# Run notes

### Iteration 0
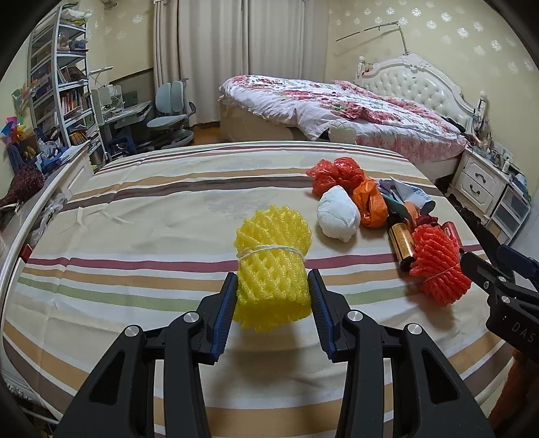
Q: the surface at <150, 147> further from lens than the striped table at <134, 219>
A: Yes.
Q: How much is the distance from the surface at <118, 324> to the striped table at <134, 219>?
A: 0.14 metres.

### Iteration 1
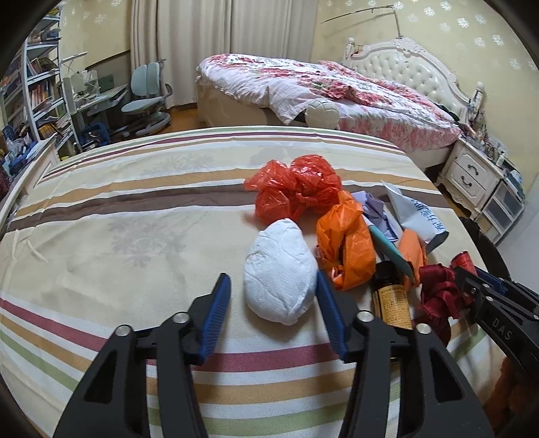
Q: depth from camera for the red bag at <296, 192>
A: 0.16 metres.
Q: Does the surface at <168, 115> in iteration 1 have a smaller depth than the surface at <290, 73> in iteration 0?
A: Yes.
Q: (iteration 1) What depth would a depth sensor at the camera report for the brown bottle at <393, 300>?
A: 0.11 metres.
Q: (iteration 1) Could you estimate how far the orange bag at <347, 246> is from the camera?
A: 0.12 metres.
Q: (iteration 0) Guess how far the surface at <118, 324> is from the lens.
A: 0.13 metres.
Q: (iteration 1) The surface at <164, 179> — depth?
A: 0.20 metres.
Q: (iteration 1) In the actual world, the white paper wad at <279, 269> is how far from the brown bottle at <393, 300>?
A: 0.07 metres.
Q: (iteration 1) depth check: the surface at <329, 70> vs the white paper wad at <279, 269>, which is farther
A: The surface at <329, 70>.
